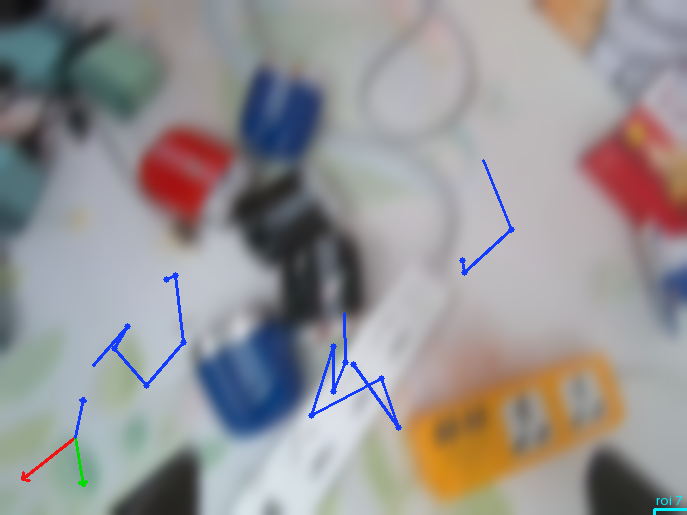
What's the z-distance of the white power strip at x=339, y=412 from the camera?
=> Around 0.258 metres.
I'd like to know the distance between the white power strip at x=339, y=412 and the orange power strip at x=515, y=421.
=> Looks like 0.122 metres.
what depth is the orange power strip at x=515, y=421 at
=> Estimated at 0.263 metres.
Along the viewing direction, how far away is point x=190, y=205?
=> Looks like 0.277 metres.
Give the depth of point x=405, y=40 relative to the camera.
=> It's about 0.369 metres away.
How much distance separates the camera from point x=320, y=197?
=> Close to 0.284 metres.
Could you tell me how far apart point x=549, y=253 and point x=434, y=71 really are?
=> Approximately 0.193 metres.
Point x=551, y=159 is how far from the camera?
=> It's 0.355 metres away.
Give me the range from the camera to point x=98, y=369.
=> About 0.274 metres.
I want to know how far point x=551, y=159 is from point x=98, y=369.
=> It's about 0.395 metres.
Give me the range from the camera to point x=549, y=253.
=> The depth is 0.330 metres.
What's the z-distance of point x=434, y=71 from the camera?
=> Somewhere near 0.364 metres.
